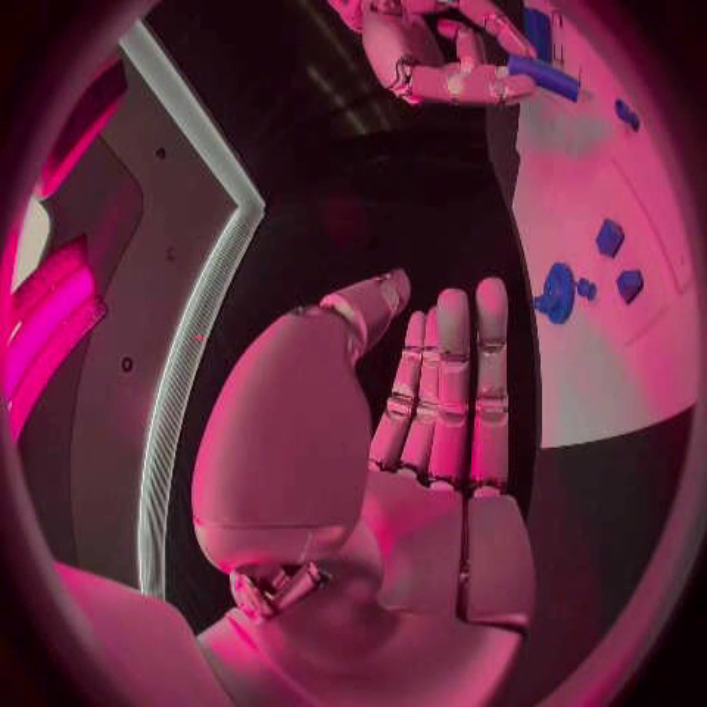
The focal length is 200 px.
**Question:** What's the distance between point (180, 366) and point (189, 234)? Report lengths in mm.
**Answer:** My estimate is 823 mm.

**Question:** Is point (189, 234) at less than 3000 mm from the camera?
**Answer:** yes

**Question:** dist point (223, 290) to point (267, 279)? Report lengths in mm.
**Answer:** Approximately 584 mm.

